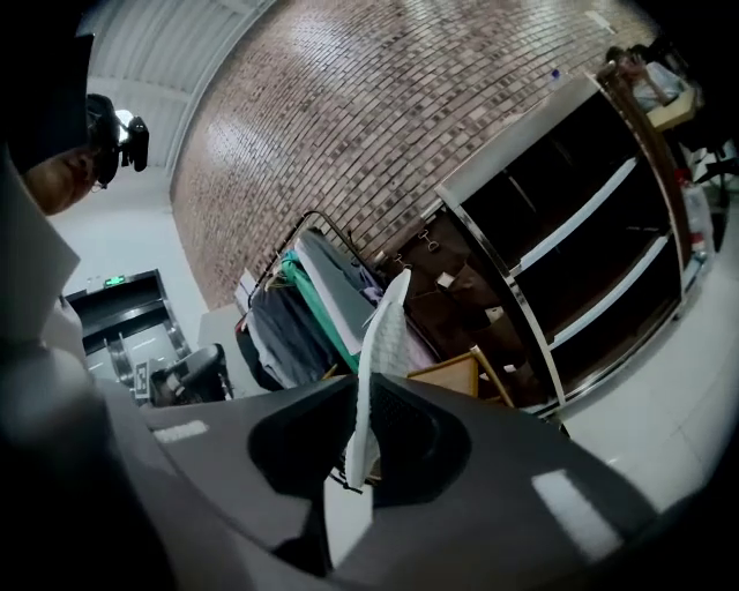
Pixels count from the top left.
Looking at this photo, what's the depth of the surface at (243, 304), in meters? Around 1.654 m
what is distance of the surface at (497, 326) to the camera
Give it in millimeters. Around 466 mm
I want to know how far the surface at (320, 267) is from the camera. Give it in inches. Around 25.2 in
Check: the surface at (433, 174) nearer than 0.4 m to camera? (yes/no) No
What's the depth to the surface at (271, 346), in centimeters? Around 85.3 cm
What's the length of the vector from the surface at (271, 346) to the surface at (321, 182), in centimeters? Around 104.2 cm
